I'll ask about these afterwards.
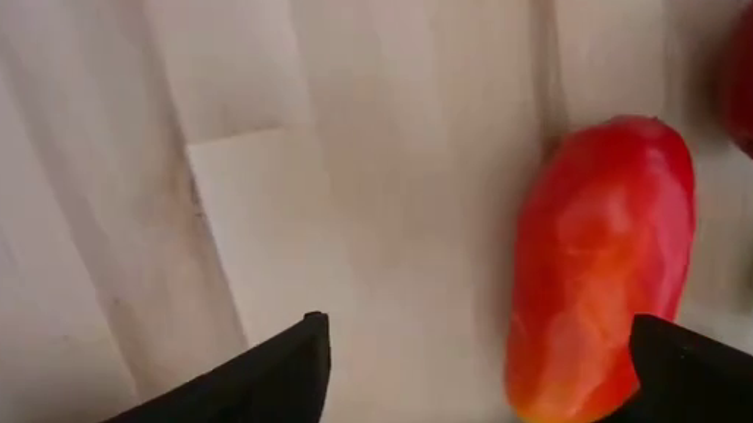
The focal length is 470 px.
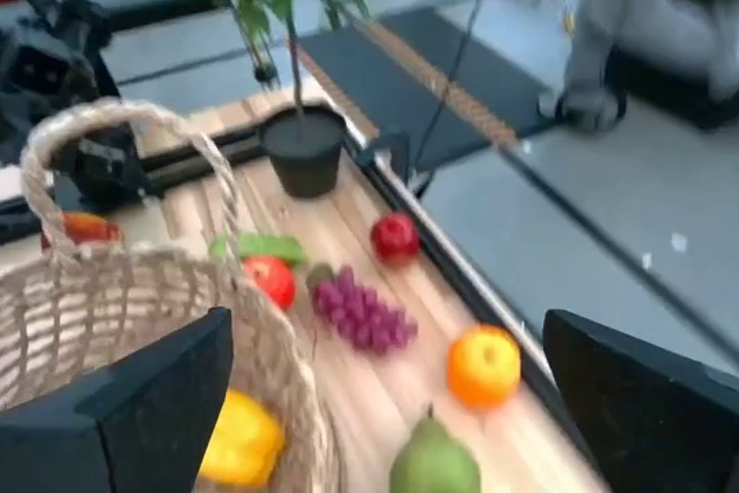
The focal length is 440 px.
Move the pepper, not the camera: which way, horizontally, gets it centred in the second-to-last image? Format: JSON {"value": "left"}
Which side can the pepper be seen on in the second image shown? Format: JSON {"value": "left"}
